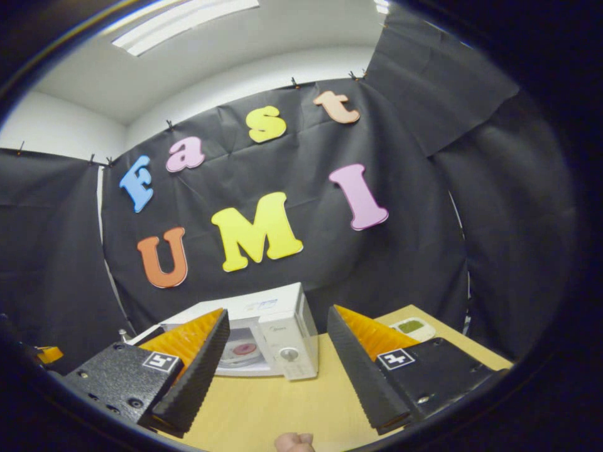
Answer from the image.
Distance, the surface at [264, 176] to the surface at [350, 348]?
84.8 cm.
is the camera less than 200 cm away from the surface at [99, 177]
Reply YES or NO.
YES.
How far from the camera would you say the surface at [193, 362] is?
6.6 cm.
